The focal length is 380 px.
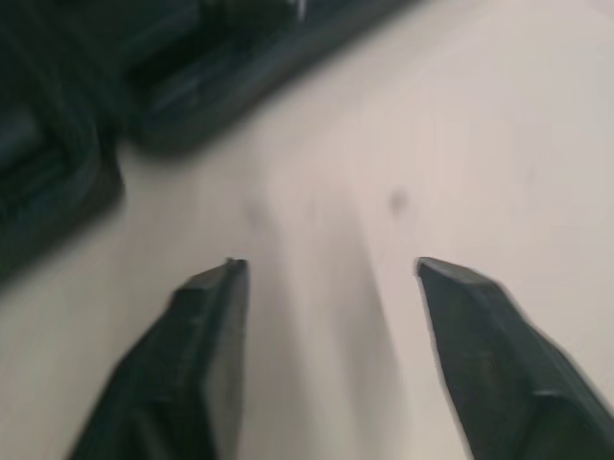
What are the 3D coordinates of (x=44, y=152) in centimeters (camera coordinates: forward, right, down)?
(11.7, -8.2, -2.5)

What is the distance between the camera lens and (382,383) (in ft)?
0.378

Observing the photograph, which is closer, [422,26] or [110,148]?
[110,148]

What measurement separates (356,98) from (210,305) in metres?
0.109

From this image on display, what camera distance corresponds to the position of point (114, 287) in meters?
0.120

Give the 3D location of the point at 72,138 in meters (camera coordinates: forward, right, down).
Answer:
(0.118, -0.073, -0.029)

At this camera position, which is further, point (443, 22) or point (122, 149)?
point (443, 22)

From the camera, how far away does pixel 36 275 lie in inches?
4.73

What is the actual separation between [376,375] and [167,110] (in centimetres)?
10.8

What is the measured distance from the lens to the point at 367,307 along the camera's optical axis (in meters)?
0.123

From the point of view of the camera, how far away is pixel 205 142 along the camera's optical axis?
137 millimetres

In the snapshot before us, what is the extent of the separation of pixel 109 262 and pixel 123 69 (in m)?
0.065

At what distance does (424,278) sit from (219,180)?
0.252ft

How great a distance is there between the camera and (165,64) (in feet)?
0.425

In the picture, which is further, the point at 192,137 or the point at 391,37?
the point at 391,37

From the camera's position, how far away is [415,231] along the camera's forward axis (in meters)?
0.133

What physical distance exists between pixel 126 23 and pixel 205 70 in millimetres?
35

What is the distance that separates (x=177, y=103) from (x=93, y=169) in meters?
0.034

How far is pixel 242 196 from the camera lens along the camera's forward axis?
13.3cm

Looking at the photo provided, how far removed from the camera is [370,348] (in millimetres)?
119

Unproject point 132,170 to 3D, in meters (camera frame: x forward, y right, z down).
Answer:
(0.132, -0.061, -0.022)
